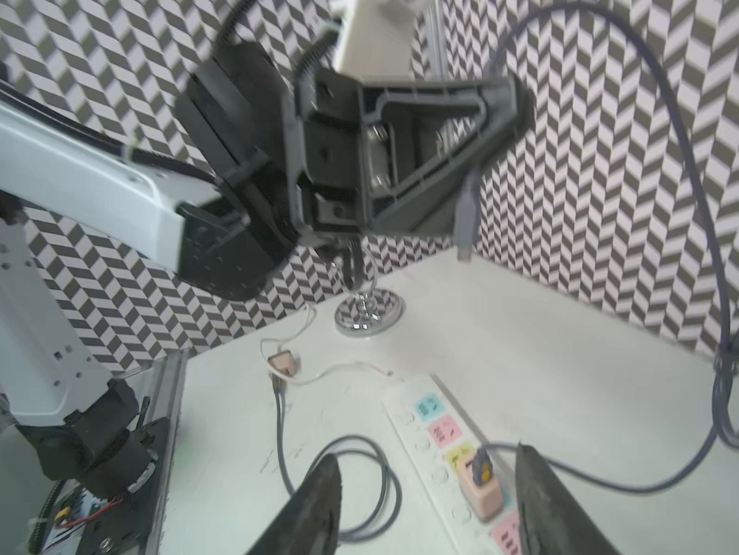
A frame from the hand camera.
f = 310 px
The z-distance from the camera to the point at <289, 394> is 52 cm.
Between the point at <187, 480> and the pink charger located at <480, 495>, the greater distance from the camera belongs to the point at <187, 480>.
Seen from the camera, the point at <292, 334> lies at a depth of 68 cm.
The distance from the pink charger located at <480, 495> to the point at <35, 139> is 44 cm.
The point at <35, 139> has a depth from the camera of 25 cm.
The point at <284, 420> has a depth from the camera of 48 cm.
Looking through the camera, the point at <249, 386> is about 56 cm away.
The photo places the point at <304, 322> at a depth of 71 cm.
